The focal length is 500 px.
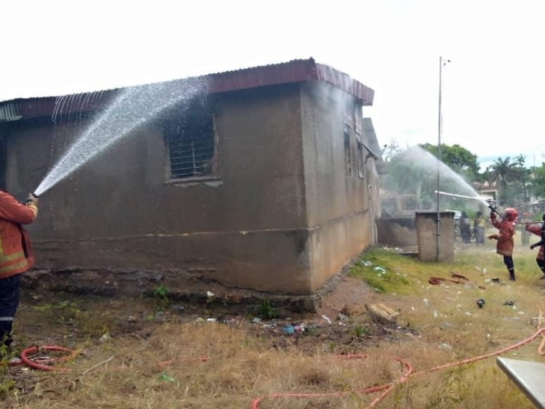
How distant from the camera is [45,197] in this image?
785 centimetres

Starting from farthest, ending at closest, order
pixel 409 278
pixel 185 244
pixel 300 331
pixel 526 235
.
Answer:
pixel 526 235, pixel 409 278, pixel 185 244, pixel 300 331

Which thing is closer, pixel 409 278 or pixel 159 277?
pixel 159 277

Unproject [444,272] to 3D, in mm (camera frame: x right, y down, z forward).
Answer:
(3683, 1465, 10800)

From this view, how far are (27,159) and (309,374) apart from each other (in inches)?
236

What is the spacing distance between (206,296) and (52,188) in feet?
10.2

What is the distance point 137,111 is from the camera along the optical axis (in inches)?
280

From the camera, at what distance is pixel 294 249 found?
6583 mm

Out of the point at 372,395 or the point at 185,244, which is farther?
the point at 185,244

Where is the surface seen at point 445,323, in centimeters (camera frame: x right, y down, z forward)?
(226, 155, 657)

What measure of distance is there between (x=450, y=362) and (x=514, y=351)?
123cm

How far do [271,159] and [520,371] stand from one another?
4273 mm

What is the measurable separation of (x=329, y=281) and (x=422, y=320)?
1.47 m

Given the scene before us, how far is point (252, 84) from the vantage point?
6416 mm

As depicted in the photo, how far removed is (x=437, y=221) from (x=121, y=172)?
24.6ft

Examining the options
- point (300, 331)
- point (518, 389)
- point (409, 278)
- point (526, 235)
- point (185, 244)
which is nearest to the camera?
point (518, 389)

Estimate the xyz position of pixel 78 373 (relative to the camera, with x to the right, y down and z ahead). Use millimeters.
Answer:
(-1578, 1374, 4030)

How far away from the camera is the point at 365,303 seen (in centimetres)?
733

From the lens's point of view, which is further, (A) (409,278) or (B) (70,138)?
(A) (409,278)

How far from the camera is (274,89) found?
6.59m

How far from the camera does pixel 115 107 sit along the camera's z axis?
7075 mm

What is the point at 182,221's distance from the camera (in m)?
7.13

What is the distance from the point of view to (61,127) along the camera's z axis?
299 inches
